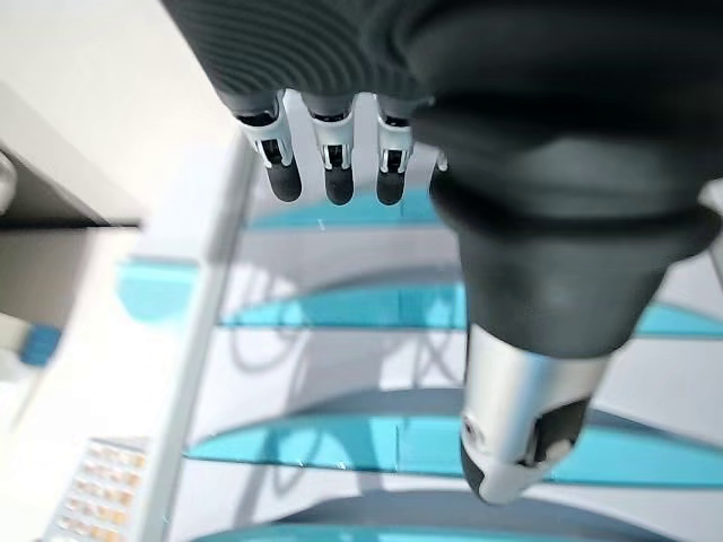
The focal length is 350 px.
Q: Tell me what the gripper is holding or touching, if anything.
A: Nothing that can be seen
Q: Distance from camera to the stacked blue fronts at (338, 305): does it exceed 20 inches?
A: no
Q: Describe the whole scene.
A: A dark robot hand with silver-and-black fingertips reaches over a white unit with a row of curved turquoise panels. Bright light casts shadows across the white surfaces. At the lower left, a pale tray or sheet holds rows of small orange-brown pieces, and a blurry blue-and-white object sits at the left edge.
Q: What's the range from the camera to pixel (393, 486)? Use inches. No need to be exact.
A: 9
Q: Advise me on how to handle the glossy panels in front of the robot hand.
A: Touch them gently with the fingertips and avoid scraping, since their shiny surfaces could scratch.
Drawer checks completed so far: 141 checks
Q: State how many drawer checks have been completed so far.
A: So far, 141 checks have been completed.
